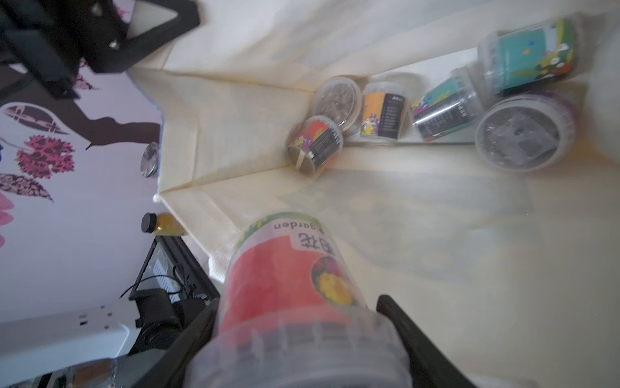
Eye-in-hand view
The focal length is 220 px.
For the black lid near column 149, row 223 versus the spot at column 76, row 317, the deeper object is the black lid near column 149, row 223.
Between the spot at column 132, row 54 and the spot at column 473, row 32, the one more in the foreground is the spot at column 132, row 54.
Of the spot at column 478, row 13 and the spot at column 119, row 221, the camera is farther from the spot at column 119, row 221.
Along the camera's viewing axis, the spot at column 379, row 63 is 28.9 cm out.
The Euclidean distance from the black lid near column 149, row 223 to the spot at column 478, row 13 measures 62.9 cm.
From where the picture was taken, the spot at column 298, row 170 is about 33.3 cm away.
